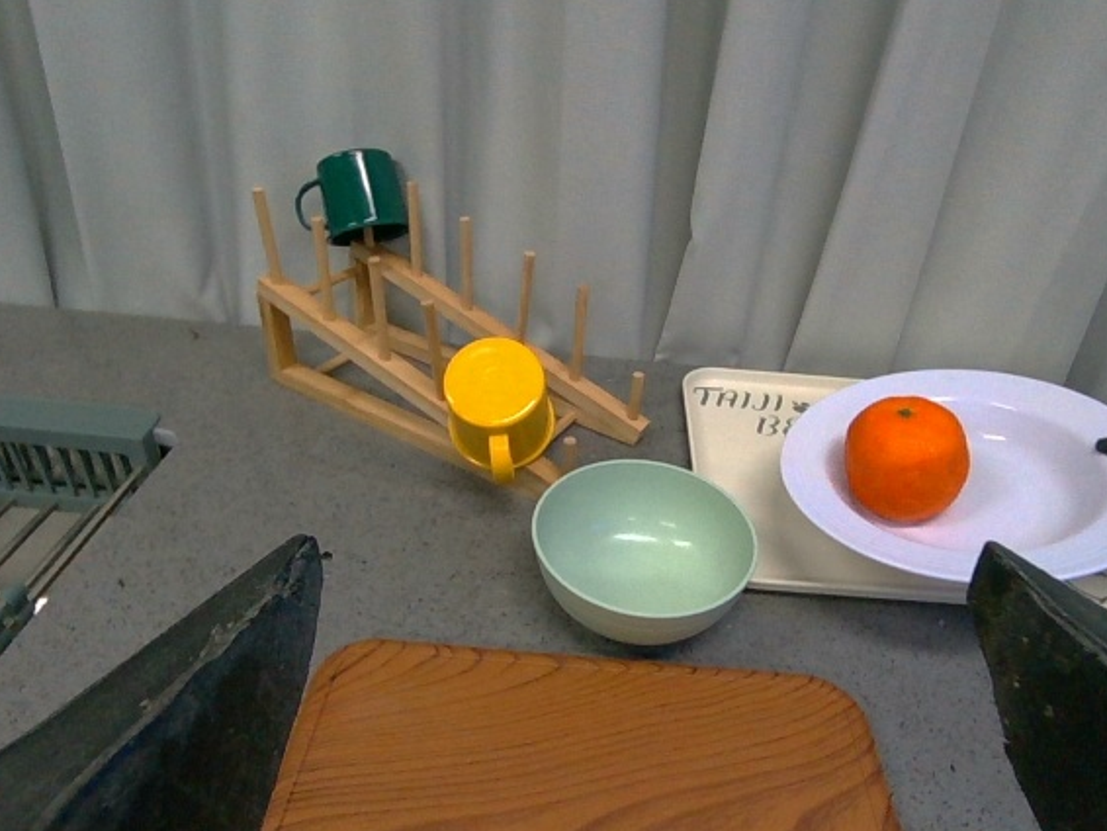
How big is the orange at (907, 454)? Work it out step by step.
Actual span ~ 8.4 cm
Endpoints: (907, 395), (907, 523)
Apparent span = 523 - 395 = 128 px
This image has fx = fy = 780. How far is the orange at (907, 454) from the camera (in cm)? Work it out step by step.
Distance from the camera = focal length * actual span / apparent span = 780 * 8.4 / 128 = 51.2 cm
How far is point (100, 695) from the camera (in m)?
0.069
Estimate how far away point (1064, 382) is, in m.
0.754
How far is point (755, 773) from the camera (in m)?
0.394
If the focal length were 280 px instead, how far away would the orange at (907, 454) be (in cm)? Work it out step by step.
Distance from the camera = focal length * actual span / apparent span = 280 * 8.4 / 128 = 18.4 cm
